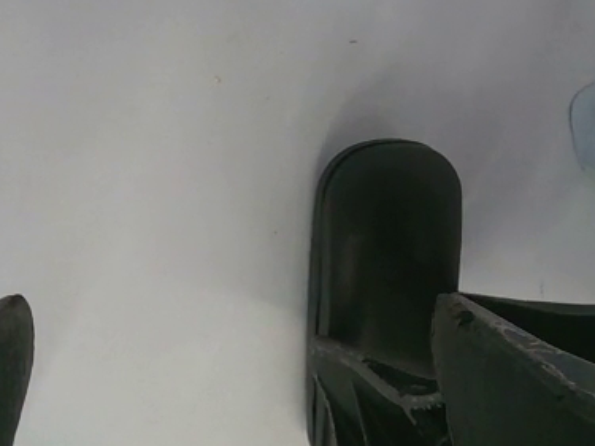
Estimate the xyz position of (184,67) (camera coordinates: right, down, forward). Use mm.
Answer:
(-44, -60, 261)

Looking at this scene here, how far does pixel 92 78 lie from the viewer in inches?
9.76

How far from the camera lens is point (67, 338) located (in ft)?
0.892

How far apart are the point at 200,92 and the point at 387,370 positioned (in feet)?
0.419

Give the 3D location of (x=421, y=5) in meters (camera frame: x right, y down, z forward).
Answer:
(0.052, -0.093, 0.298)

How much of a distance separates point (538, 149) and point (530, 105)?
24 millimetres

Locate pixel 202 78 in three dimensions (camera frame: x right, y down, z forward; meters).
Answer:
(-0.038, -0.057, 0.266)

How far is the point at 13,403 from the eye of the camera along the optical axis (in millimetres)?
131

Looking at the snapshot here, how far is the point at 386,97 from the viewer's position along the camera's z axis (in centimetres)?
30.3

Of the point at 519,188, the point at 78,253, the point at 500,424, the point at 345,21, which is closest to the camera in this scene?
the point at 500,424

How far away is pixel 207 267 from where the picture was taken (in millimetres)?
290

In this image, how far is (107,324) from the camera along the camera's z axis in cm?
27.8

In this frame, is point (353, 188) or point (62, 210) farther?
point (353, 188)

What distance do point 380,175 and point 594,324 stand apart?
96mm

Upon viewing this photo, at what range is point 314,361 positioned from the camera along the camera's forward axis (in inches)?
11.78

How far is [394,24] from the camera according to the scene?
0.295 metres

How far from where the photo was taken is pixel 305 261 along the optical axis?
30.9cm

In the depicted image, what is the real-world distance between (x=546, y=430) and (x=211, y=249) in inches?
8.07

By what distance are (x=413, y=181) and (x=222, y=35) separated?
96mm

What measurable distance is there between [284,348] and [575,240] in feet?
0.564

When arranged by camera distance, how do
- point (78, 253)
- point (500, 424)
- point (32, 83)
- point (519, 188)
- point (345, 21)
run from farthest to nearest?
point (519, 188) → point (345, 21) → point (78, 253) → point (32, 83) → point (500, 424)

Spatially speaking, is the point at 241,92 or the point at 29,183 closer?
the point at 29,183

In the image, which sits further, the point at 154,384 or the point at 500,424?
the point at 154,384
